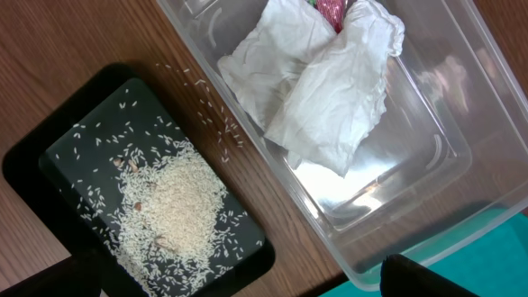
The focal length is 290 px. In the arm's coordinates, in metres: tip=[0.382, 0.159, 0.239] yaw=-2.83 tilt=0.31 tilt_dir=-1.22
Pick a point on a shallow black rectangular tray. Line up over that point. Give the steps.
Shallow black rectangular tray: pixel (39, 176)
Spot straight below the gripper: (245, 161)
Offset right in the picture ~ -0.243 m
Offset up in the picture ~ -0.021 m
Picture right, in the arm's axes = (cos(yaw), sin(yaw)) = (cos(-2.83), sin(-2.83)) = (-0.952, -0.307)
Picture up, in the arm's axes = (-sin(yaw), cos(yaw)) = (0.307, -0.952)
Move = offset right * picture right + offset up * picture up = -0.243 * (-0.952, -0.307) + (-0.021) * (0.307, -0.952) = (0.225, 0.095) m
New position = tip + move = (0.382, 0.159) + (0.225, 0.095) = (0.607, 0.254) m
Distance to move = sqrt(0.225**2 + 0.095**2) = 0.244 m
Lined up to begin with (within 0.02 m)? 0.244 >= 0.02, so no
